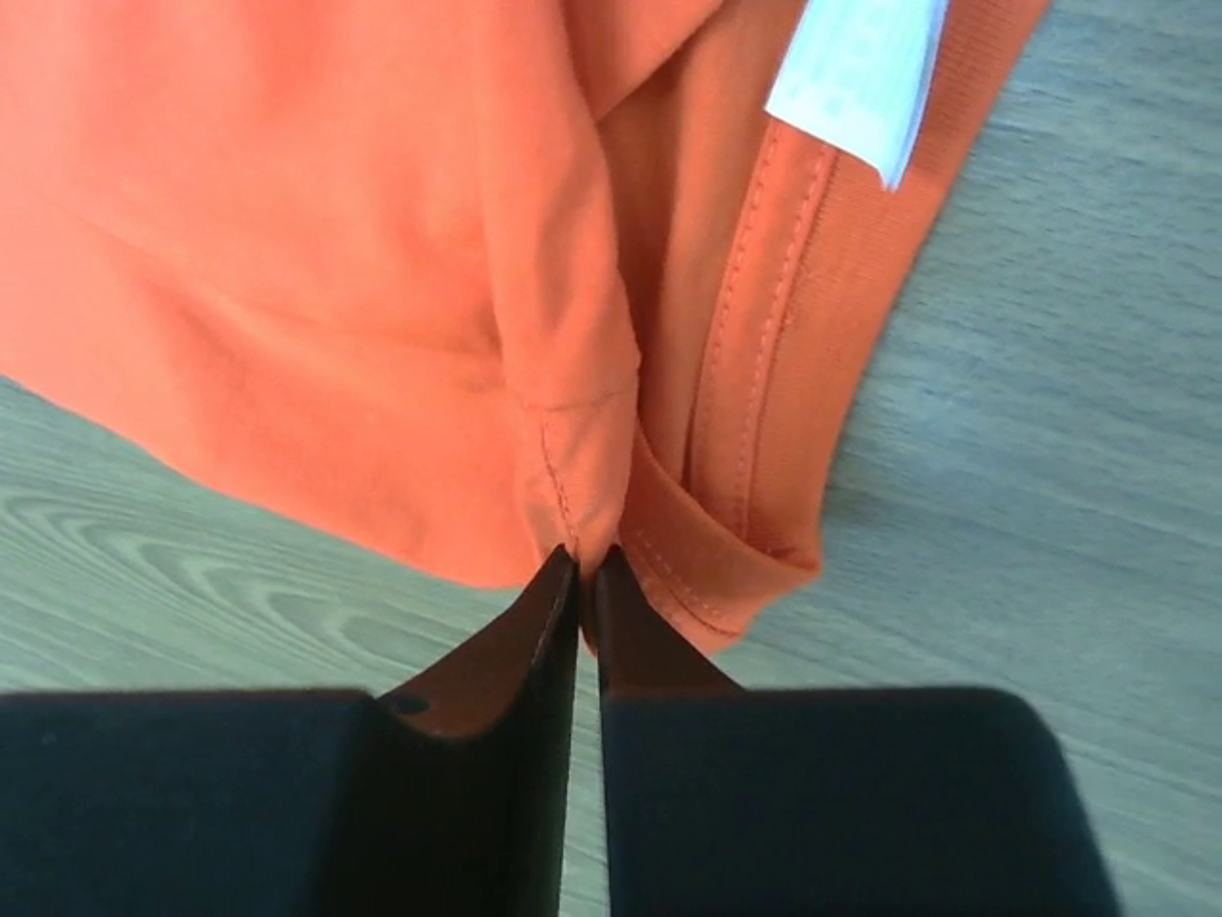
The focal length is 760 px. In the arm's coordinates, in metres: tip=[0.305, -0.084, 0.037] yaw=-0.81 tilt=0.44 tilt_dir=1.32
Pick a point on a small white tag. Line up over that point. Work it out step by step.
Small white tag: at (850, 86)
Going straight down, the gripper lands at: (603, 529)
Gap right in the image ≈ 0.038 m
Gap up in the image ≈ 0.084 m
Image right, in the arm's axes = (cos(yaw), sin(yaw)) = (cos(-0.81), sin(-0.81)) = (0.689, -0.724)
Image up, in the arm's axes = (-sin(yaw), cos(yaw)) = (0.724, 0.689)
Move = gap right * image right + gap up * image up = 0.038 * (0.689, -0.724) + 0.084 * (0.724, 0.689) = (0.087, 0.030) m
Goal = tip + move = (0.305, -0.084) + (0.087, 0.030) = (0.392, -0.054) m
Distance to move = sqrt(0.087^2 + 0.030^2) = 0.092 m
Lined up before the move (within 0.02 m)? 0.092 >= 0.02, so no
